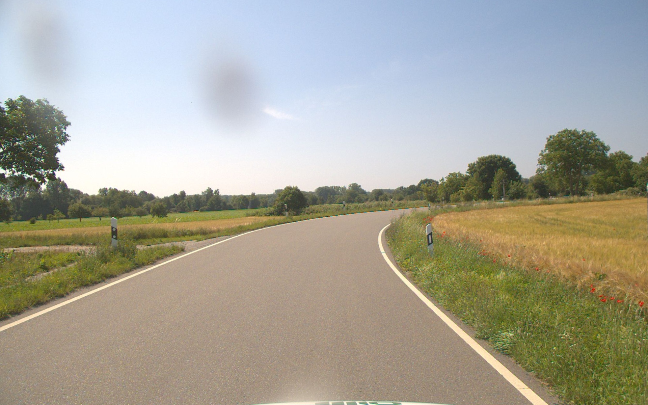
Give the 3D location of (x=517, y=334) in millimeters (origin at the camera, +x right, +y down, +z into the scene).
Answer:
(1970, 1351, 5716)

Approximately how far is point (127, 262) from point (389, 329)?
23.6ft

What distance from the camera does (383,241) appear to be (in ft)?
66.7

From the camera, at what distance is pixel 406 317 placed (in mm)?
7428

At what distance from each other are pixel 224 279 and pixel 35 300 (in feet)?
12.1

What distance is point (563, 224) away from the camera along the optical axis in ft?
87.2

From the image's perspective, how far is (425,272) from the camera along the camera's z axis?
1037cm

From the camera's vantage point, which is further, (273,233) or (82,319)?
(273,233)

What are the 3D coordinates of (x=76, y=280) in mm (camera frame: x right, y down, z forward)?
(-4490, 1373, 9666)

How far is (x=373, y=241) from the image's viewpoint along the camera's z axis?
20250mm

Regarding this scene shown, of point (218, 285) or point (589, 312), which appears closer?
point (589, 312)

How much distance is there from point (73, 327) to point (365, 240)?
15083 millimetres

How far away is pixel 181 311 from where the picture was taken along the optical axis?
7.60 meters

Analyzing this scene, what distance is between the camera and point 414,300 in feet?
28.5

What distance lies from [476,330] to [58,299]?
6.17m

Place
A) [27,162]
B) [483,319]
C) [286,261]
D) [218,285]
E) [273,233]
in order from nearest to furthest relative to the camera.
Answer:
[483,319] < [218,285] < [286,261] < [273,233] < [27,162]

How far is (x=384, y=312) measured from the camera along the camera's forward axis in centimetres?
767

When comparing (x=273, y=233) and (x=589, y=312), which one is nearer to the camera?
(x=589, y=312)

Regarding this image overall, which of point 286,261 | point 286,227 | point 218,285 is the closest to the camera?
point 218,285

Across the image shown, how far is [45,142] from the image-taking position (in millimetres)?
35120

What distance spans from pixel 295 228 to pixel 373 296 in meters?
18.9

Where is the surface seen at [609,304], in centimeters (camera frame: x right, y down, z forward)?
(374, 134, 728)

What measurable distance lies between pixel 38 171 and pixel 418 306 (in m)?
34.2
